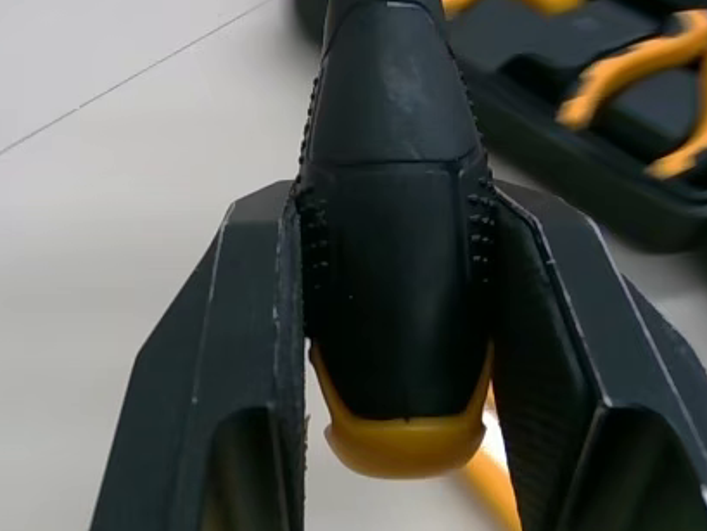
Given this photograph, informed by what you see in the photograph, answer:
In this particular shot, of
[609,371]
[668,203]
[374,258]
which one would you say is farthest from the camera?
[668,203]

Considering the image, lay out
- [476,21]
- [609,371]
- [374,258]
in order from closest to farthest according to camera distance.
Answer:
[609,371], [374,258], [476,21]

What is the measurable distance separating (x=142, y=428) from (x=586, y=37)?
0.845ft

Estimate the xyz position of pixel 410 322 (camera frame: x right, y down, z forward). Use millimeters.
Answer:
(7, 6, 79)

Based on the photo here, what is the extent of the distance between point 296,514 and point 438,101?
0.171ft

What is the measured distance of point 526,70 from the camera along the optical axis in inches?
10.49

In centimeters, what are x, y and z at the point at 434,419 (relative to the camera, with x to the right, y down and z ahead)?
(0.9, 1.8, 7.9)

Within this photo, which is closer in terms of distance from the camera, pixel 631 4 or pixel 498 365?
pixel 498 365

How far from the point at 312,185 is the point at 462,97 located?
24mm

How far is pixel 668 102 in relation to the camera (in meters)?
0.249

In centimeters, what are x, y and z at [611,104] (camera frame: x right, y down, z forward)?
(9.6, -6.0, 25.2)

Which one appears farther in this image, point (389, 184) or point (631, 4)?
point (631, 4)

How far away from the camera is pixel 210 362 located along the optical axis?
6.1cm

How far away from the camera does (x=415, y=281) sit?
7.9cm

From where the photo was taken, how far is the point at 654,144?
0.791 ft

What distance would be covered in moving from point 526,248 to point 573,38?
222 mm

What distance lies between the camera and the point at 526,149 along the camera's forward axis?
0.247 m

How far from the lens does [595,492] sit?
6.3 cm

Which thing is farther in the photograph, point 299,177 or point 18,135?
point 18,135

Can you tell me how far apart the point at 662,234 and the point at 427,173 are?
168 mm

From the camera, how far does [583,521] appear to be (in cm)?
6.5

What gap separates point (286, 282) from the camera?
0.230 feet

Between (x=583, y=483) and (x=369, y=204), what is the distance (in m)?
0.038
